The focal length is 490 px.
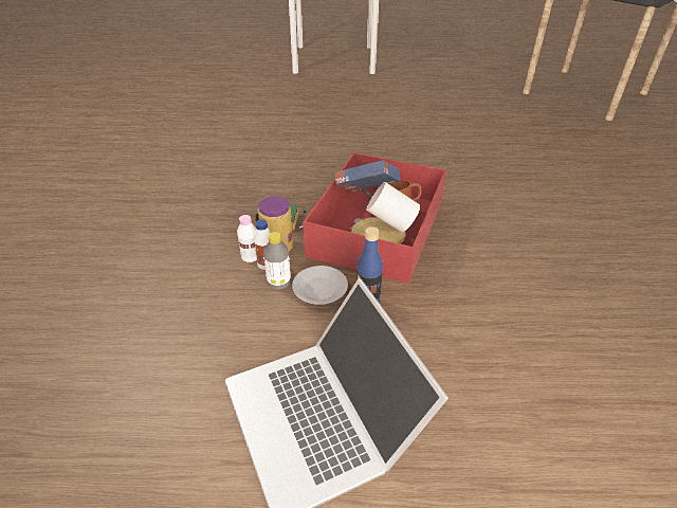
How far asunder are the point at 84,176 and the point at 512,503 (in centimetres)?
160.5

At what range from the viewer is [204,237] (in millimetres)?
1443

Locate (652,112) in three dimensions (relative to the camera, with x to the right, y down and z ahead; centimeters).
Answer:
(133.7, -60.2, 210.4)

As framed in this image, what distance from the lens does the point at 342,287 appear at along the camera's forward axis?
4.160ft

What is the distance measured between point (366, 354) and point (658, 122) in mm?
1798

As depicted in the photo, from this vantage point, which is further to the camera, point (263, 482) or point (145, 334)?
point (145, 334)

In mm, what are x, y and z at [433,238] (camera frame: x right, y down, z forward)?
(277, -45, 1443)

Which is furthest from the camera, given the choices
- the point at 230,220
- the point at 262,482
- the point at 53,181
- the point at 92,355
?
the point at 53,181

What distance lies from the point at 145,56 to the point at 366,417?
7.828 ft

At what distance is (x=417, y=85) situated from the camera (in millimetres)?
2324

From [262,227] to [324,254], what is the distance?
0.192m

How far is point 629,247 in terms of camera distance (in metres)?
1.418

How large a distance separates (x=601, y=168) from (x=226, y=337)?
142.1 centimetres

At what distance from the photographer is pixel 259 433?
0.960 metres

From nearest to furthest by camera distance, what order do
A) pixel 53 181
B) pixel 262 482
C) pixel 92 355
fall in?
1. pixel 262 482
2. pixel 92 355
3. pixel 53 181

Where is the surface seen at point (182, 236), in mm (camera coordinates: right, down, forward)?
(-457, -51, 1446)

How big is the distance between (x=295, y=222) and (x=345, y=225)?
0.492 feet

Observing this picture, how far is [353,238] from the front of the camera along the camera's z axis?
1273 millimetres

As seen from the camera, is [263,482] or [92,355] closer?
[263,482]

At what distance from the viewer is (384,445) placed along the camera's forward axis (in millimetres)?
915

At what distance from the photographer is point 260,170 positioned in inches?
68.06

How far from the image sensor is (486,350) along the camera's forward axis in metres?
1.131

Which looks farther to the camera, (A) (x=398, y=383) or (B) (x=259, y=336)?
(B) (x=259, y=336)
